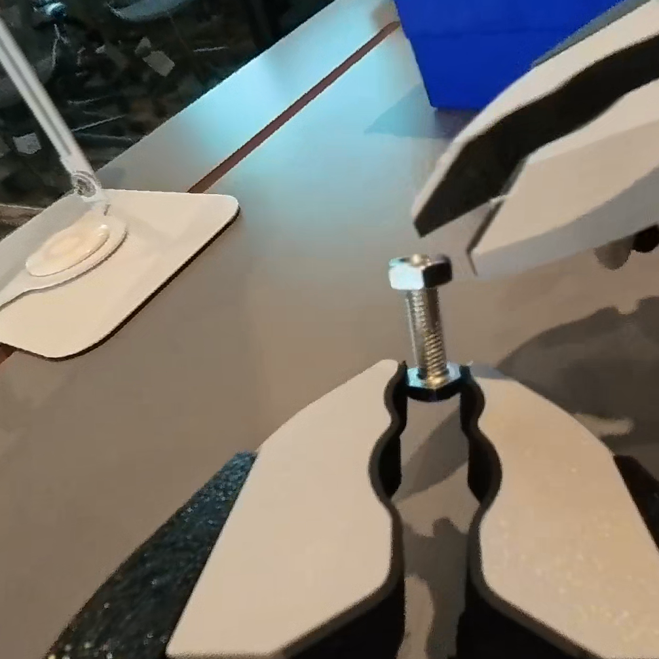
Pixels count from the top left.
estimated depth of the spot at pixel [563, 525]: 2.8 inches
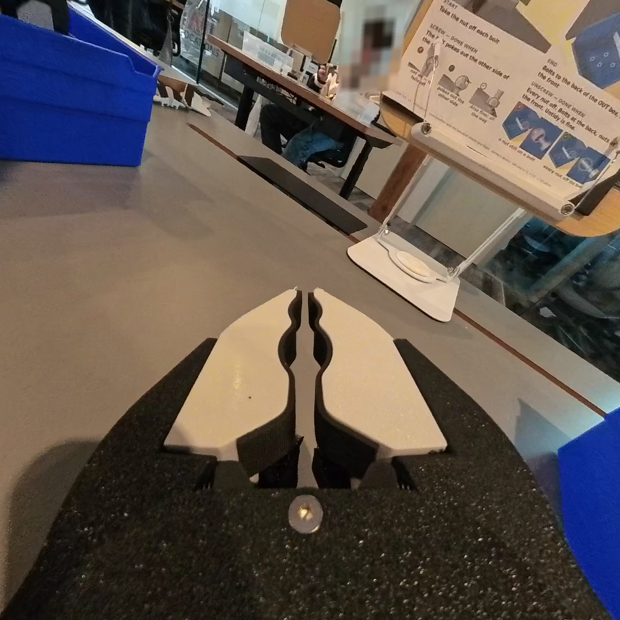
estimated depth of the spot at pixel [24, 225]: 8.0 inches
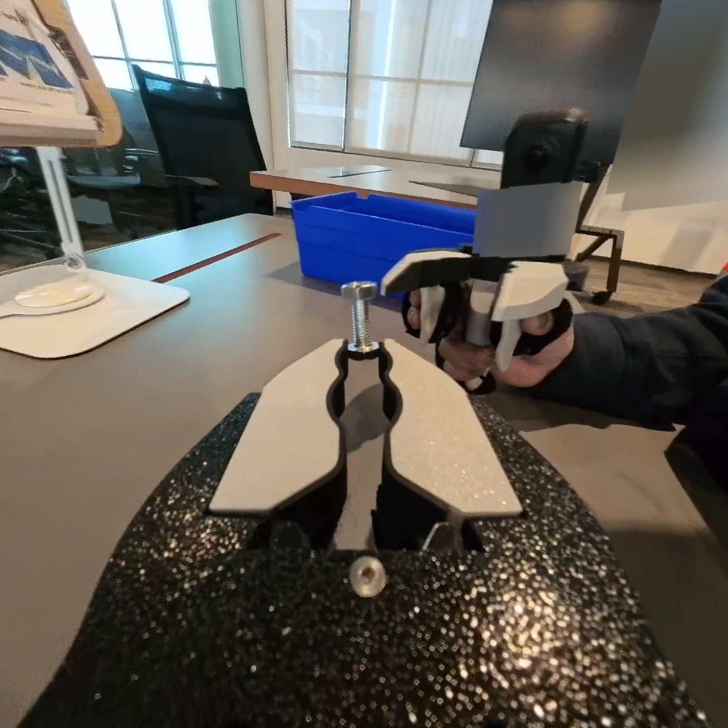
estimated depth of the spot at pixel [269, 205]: 58.4 inches
